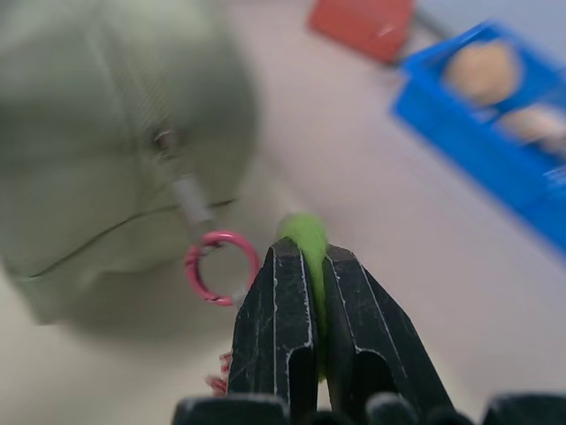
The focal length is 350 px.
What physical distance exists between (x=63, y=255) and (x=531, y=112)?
18.82 inches

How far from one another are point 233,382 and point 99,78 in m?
0.100

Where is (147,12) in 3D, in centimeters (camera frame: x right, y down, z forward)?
(-4.4, -6.7, 11.6)

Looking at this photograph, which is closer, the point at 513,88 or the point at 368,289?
the point at 368,289

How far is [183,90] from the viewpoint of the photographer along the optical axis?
12.3 centimetres

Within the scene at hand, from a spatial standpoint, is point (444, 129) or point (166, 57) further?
point (444, 129)

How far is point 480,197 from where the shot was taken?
34.7 centimetres

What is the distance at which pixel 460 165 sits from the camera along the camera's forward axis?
34.9 centimetres

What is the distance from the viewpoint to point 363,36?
1.349 feet

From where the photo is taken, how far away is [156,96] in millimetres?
119

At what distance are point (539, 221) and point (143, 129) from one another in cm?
35.4

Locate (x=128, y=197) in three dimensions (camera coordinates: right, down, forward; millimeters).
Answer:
(-58, -6, 134)

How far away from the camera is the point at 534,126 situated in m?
0.388

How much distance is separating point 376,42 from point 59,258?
1.323 feet

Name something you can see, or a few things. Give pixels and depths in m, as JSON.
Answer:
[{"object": "pale sage-green boxy fabric pouch", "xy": [106, 132], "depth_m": 0.114}, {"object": "lime-green fuzzy plush keychain", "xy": [305, 243], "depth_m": 0.085}]

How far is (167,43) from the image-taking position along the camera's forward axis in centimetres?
11.9

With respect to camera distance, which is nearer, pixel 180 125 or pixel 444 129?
pixel 180 125

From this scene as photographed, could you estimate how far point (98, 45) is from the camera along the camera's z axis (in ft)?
0.355
